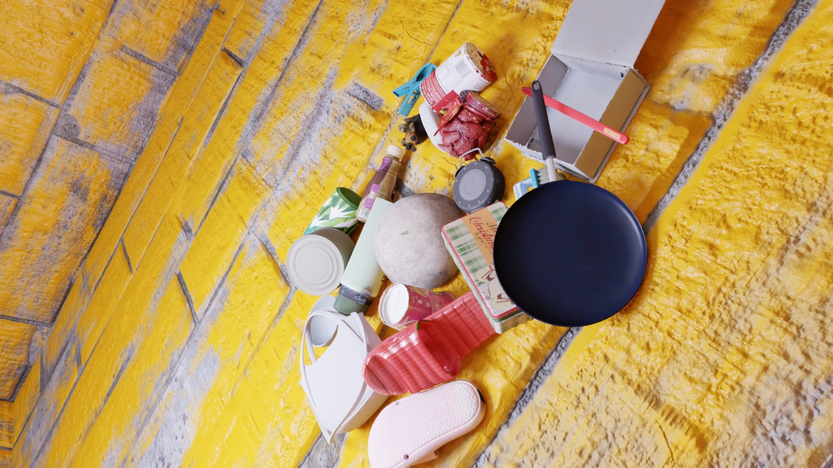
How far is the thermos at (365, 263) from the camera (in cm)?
113.4
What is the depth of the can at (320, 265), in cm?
119.8
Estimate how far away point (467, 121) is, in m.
1.002
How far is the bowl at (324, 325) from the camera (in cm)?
119.9
